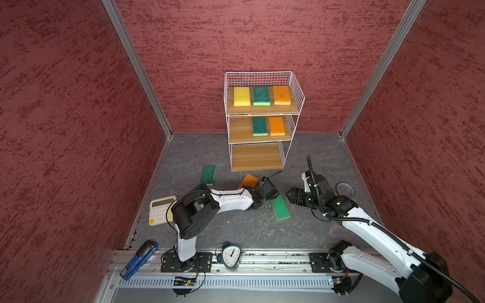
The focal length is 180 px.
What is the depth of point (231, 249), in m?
0.756
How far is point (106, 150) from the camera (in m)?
0.730
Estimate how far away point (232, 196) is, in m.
0.572
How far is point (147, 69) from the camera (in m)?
0.937
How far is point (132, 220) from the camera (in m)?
0.904
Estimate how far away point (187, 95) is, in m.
1.047
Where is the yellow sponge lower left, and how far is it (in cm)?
(241, 94), 77.9 cm
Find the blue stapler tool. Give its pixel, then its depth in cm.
(148, 247), 76.7 cm
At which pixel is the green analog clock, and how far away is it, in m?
(229, 255), 0.741 m
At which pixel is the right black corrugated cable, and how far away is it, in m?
(405, 248), 0.440 m
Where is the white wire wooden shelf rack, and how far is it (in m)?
(263, 109), 0.751 m
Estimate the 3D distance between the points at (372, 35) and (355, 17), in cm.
12.6
